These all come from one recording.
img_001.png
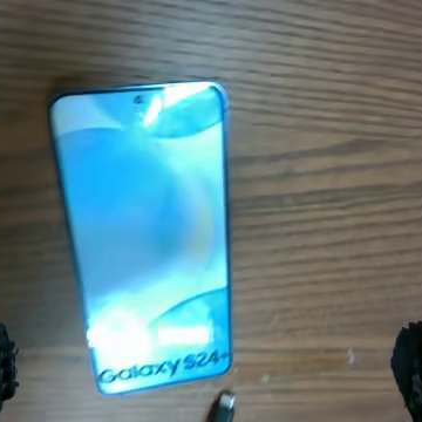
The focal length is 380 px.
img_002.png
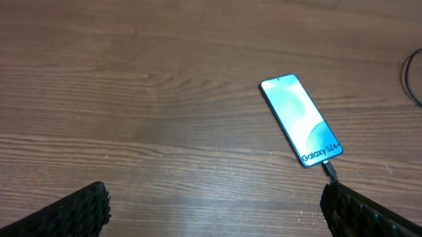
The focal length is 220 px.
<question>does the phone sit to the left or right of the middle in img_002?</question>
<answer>right</answer>
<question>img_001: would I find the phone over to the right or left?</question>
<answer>left</answer>
